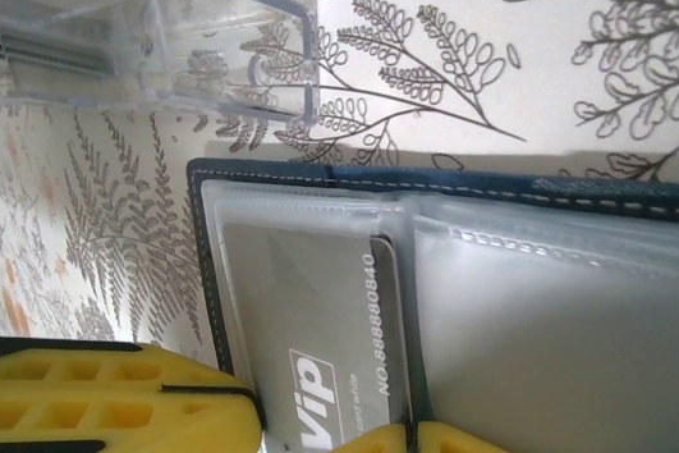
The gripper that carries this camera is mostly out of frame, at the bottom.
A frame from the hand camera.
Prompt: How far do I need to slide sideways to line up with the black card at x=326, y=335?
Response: 1.7 cm to the left.

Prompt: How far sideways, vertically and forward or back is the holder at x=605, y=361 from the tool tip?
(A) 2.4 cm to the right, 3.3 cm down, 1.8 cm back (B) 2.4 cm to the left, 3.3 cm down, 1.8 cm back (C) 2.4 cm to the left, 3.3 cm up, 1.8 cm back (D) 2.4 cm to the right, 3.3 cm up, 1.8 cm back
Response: (D) 2.4 cm to the right, 3.3 cm up, 1.8 cm back

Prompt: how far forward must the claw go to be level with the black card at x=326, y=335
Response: 1.5 cm.

